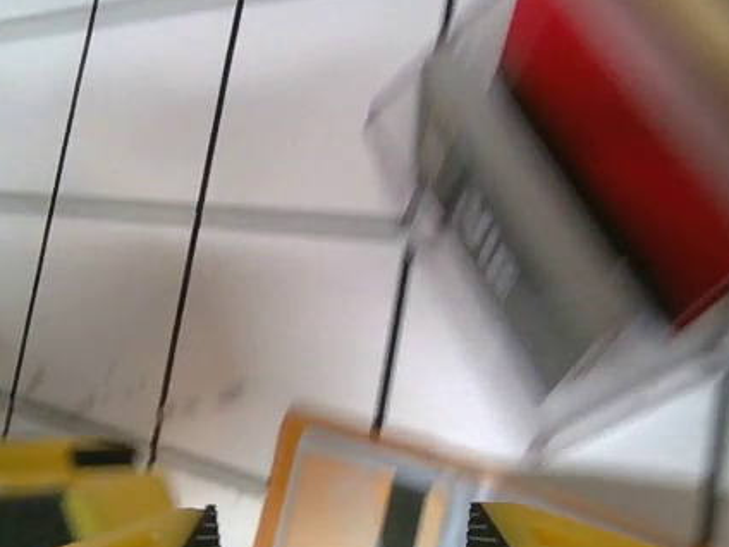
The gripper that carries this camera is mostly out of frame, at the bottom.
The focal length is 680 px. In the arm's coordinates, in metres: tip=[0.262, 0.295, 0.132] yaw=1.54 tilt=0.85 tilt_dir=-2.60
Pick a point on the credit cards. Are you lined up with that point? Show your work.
Credit cards: at (618, 131)
Going straight down, the gripper lands at: (566, 486)
Offset right in the image ~ 0.031 m
Offset up in the image ~ 0.082 m
Image right, in the arm's axes = (cos(yaw), sin(yaw)) = (cos(1.54), sin(1.54)) = (0.031, 1.000)
Image up, in the arm's axes = (-sin(yaw), cos(yaw)) = (-1.000, 0.031)
Move = offset right * image right + offset up * image up = 0.031 * (0.031, 1.000) + 0.082 * (-1.000, 0.031) = (-0.081, 0.034) m
New position = tip + move = (0.262, 0.295) + (-0.081, 0.034) = (0.181, 0.329) m
Distance to move = sqrt((-0.081)**2 + 0.034**2) = 0.088 m
Lined up (within 0.02 m)? 0.088 >= 0.02, so no
